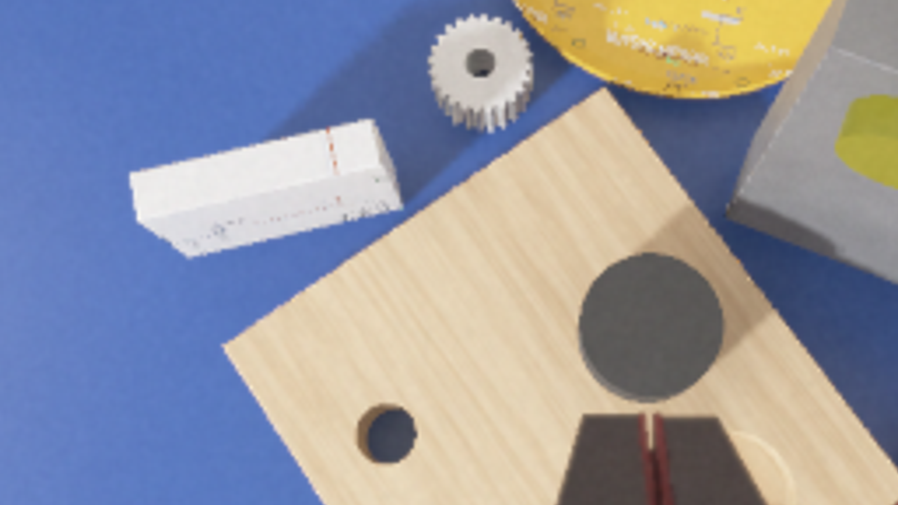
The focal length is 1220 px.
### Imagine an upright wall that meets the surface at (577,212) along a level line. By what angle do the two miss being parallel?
90 deg.

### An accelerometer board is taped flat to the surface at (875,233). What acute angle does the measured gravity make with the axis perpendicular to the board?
90 deg.

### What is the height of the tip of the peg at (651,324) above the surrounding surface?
2.1 centimetres.

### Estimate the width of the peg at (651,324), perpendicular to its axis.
4.3 centimetres.

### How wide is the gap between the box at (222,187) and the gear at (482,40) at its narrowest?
2.5 centimetres.

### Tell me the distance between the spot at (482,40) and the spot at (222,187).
10.1 centimetres.

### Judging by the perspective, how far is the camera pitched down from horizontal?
78 deg.

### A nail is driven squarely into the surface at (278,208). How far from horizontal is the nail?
0 deg.

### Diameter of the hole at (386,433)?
1.9 centimetres.

